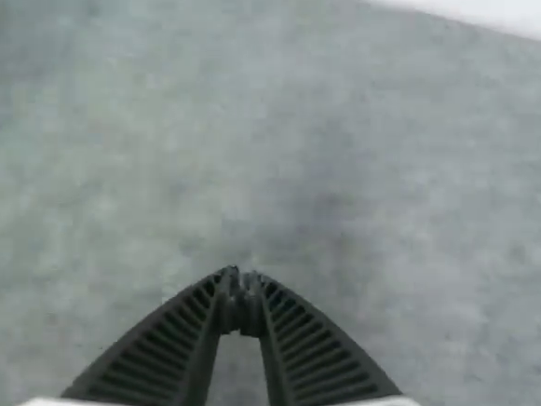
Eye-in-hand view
Prompt: Is the spot at <292, 125> more remote from the camera than the spot at <371, 44>? Write 1 for yes and 0 for no.
Response: 0

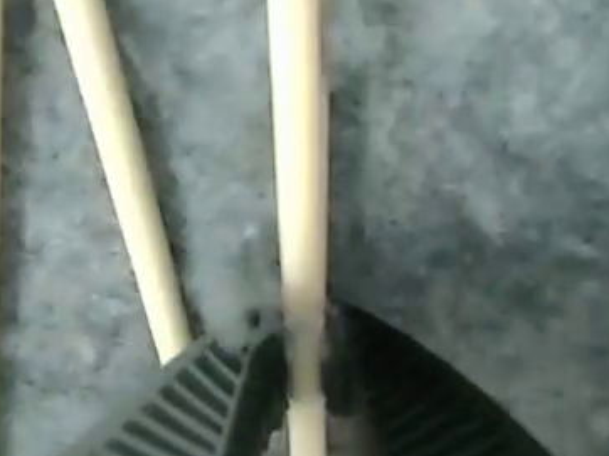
Prompt: Is the spot at <227, 37> more remote from the camera than the spot at <19, 345>? Write 1 for yes and 0 for no.
Response: 0

